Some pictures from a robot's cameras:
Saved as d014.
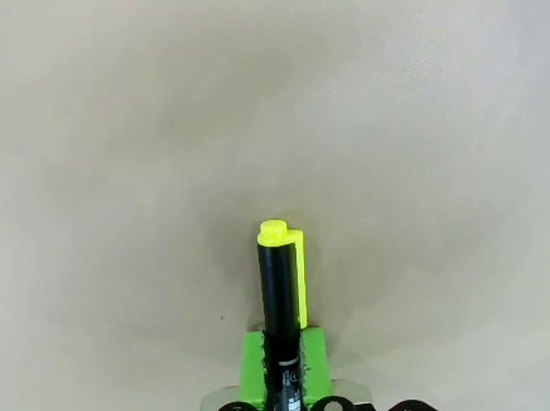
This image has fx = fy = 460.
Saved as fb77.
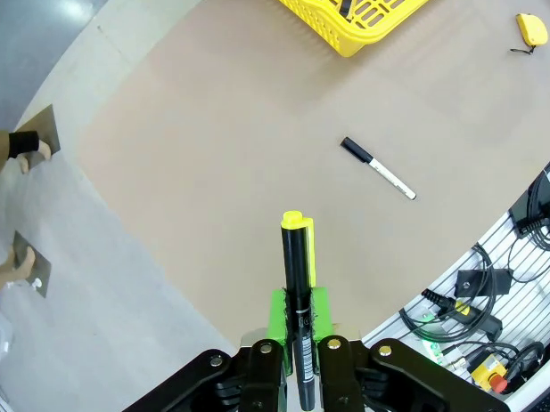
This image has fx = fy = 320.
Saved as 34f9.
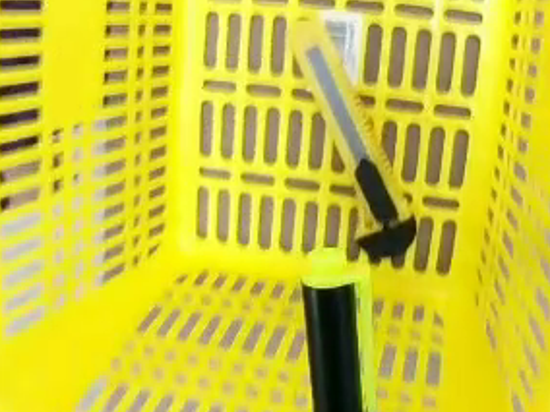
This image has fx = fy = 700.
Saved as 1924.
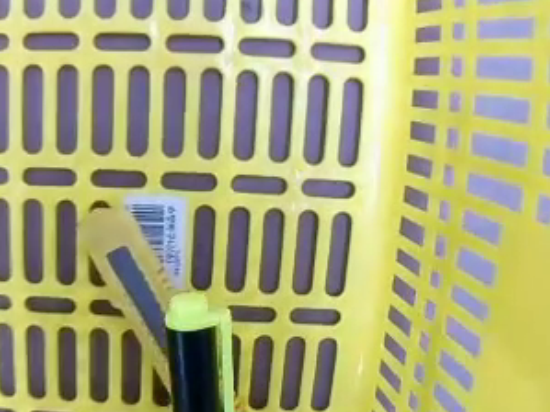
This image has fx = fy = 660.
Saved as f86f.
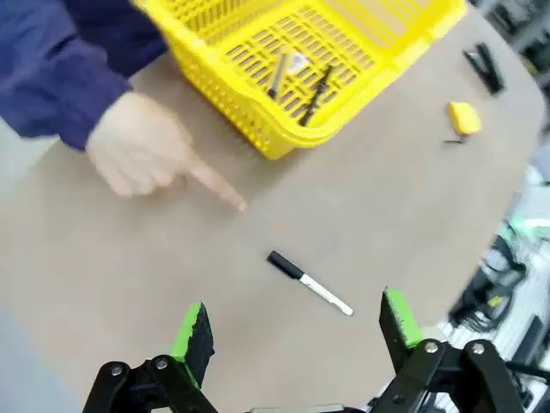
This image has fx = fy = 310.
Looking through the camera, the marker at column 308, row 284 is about 399 mm away.
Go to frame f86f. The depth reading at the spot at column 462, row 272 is 453 mm.
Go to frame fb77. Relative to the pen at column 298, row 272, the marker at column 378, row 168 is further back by 322 mm.
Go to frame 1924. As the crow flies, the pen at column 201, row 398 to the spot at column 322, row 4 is 181 mm.
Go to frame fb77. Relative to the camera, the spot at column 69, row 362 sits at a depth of 1661 mm.
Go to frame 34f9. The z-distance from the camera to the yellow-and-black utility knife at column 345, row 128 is 396 mm.
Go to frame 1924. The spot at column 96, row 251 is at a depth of 252 mm.
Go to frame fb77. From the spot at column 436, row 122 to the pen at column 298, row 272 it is 419 mm.
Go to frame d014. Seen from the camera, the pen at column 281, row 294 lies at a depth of 137 mm.
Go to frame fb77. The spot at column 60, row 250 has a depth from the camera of 1540 mm.
